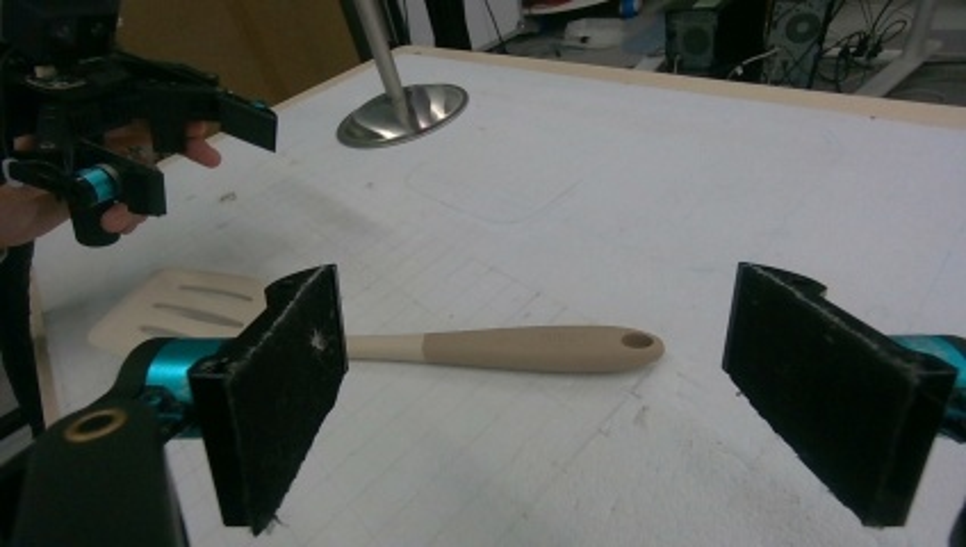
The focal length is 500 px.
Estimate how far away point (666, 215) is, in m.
0.310
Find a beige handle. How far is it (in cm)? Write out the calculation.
Pixel: (525, 347)
Endpoints: (504, 329), (504, 368)
Span in pixels = 368 - 329 = 39 px
Real span ≈ 1.9 cm
Distance from the camera = focal length · real span / span in pixels = 500 · 1.9 / 39 = 24.4 cm
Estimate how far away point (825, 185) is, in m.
0.298
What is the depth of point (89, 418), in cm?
5.9
